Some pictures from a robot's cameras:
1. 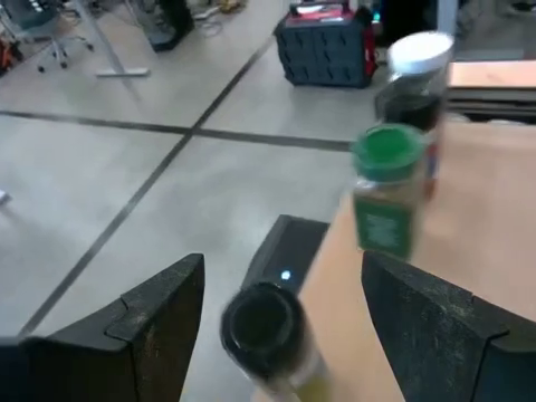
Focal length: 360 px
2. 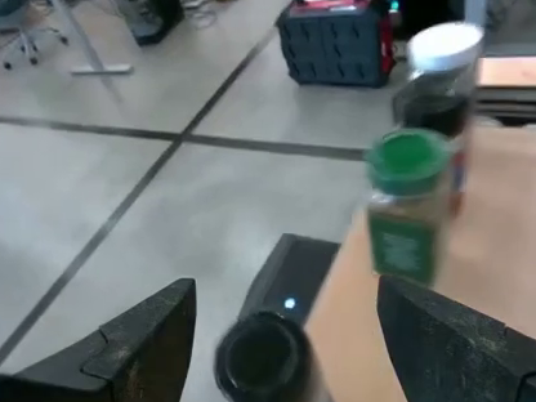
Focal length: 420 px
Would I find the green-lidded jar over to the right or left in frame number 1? right
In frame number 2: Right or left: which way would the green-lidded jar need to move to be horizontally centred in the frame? left
